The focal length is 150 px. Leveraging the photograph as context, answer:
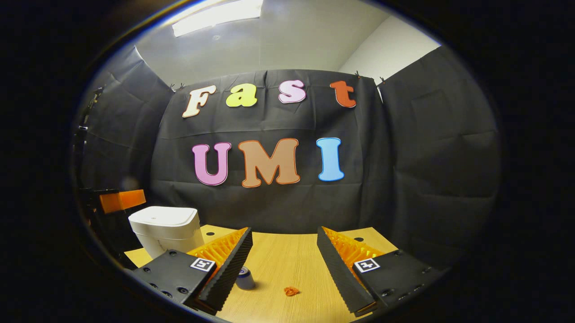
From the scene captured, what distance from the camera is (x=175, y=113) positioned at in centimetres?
81.3

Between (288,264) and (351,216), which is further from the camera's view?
(351,216)

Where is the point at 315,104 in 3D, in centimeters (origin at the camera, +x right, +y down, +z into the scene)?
(19.2, -49.7, 81.1)

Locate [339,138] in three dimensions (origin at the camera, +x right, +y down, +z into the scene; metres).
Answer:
(0.326, -0.250, 0.817)

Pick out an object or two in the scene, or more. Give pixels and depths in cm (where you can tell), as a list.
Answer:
- small orange crumpled paper [292, 291]
- can [244, 277]
- bin [166, 231]: 26.4 cm
- wooden table [287, 250]: 56.8 cm

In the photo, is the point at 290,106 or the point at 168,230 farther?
the point at 290,106

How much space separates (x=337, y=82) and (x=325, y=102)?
254 millimetres

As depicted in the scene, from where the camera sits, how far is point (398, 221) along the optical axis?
760 millimetres

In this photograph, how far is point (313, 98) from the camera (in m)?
0.813

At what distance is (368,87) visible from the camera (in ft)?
2.638

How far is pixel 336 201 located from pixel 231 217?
2.158ft

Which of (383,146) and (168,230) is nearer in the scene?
(168,230)

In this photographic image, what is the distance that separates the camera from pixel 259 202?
0.846m

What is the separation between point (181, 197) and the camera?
0.817m

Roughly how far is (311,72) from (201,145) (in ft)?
3.190

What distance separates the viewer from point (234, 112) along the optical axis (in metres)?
0.855

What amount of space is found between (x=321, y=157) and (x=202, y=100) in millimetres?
987

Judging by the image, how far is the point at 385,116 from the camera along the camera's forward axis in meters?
0.807
